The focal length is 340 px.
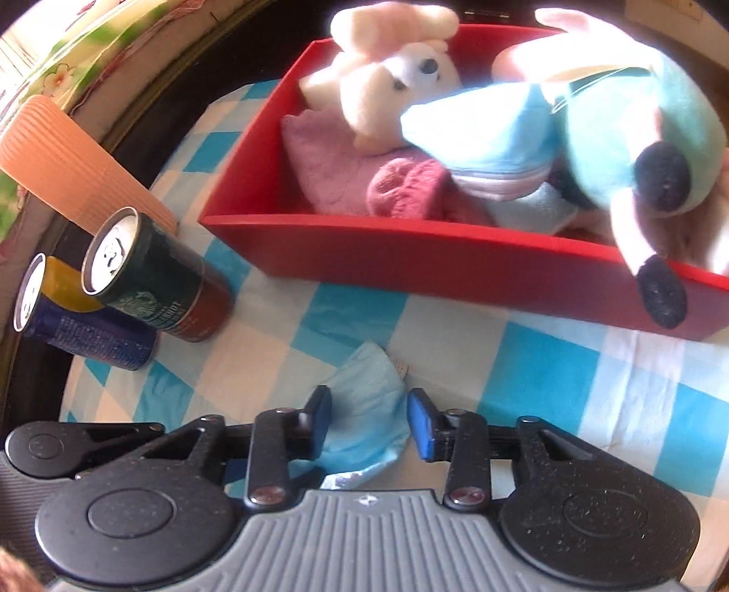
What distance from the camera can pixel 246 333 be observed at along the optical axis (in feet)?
0.682

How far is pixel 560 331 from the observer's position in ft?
0.508

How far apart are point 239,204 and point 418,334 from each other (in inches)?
4.85

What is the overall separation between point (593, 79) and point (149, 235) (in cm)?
20.4

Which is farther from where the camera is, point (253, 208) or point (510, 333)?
point (253, 208)

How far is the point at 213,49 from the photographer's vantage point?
327 millimetres

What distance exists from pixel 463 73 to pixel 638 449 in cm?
26.5

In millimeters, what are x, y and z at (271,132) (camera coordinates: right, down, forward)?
(-61, -117, 188)

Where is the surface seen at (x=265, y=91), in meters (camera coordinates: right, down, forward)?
(-0.115, -0.254, 0.309)

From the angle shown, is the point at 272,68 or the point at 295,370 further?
the point at 272,68

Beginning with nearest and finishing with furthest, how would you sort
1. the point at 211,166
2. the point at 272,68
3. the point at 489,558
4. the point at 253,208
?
the point at 489,558
the point at 253,208
the point at 211,166
the point at 272,68

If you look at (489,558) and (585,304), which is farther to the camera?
(585,304)

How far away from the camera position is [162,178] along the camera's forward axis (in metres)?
0.308

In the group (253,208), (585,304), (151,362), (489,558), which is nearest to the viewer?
(489,558)

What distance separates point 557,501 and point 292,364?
6.40 inches

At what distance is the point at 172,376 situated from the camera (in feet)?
0.703

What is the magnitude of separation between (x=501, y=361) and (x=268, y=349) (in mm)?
133

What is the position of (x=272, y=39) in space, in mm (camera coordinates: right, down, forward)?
(-155, -451, 398)

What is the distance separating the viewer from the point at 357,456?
151mm

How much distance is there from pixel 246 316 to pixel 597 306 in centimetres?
20.3

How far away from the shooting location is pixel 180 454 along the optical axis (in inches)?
2.94

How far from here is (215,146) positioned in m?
0.294

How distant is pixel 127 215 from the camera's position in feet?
0.479
